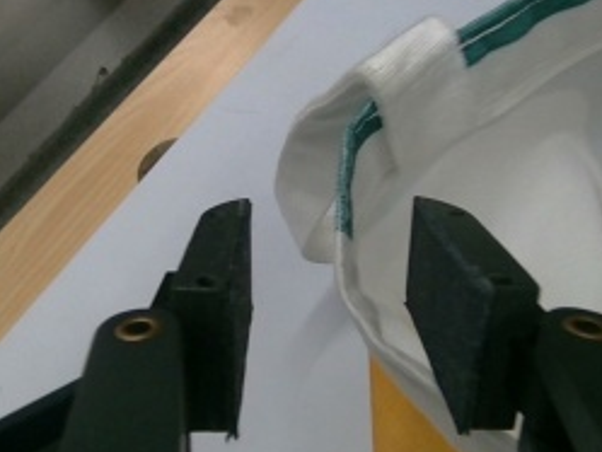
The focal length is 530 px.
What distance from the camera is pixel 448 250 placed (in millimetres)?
85

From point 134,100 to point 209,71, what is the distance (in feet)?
0.216

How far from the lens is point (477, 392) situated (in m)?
0.078

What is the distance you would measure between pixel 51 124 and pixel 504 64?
4.697ft

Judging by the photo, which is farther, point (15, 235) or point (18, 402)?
point (15, 235)

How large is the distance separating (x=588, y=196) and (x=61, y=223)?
0.329 m

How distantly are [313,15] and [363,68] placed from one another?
0.972 feet

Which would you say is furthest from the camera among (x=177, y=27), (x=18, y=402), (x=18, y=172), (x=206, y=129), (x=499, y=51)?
(x=177, y=27)

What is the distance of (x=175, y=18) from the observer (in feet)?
4.718

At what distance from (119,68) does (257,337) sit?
1.306 meters

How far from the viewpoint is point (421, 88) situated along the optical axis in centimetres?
11.9

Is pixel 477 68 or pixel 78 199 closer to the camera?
pixel 477 68

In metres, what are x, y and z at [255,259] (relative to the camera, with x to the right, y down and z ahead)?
(-0.026, 0.019, 0.294)

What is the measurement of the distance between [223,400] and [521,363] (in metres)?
0.043

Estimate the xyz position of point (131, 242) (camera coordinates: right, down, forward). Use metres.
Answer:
(-0.105, 0.010, 0.322)

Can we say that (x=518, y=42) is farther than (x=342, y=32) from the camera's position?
No

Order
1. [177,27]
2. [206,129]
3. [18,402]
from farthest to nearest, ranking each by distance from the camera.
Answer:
[177,27] → [206,129] → [18,402]

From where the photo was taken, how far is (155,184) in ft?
1.116

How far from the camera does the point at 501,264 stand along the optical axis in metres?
0.078

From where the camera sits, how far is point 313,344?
0.263 m

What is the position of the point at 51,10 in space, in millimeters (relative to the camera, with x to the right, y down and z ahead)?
(-795, -687, 1616)

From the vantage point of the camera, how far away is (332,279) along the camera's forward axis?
0.277 meters

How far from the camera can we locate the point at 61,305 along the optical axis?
311 mm
